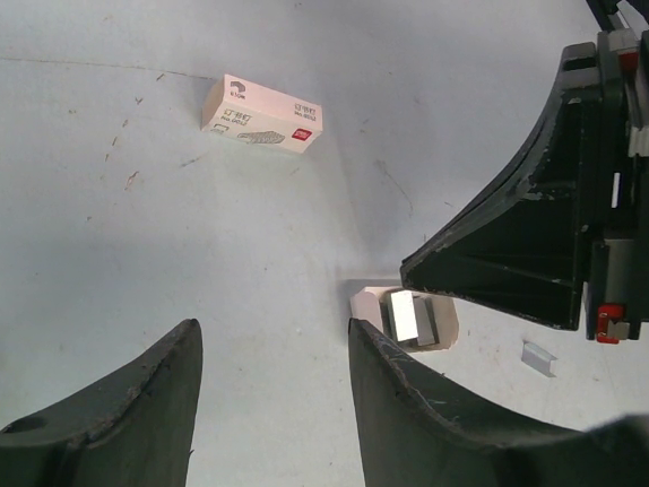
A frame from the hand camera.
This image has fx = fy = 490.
Camera-to-small cardboard box at (254, 115) range, in cm?
=> ~23.1 cm
Tell me if the small cardboard box at (254, 115) is wider than 1 cm. Reply YES or NO.
=> YES
How long is the small cardboard box at (254, 115), measured along its longest visible side, in cm?
=> ~5.8 cm
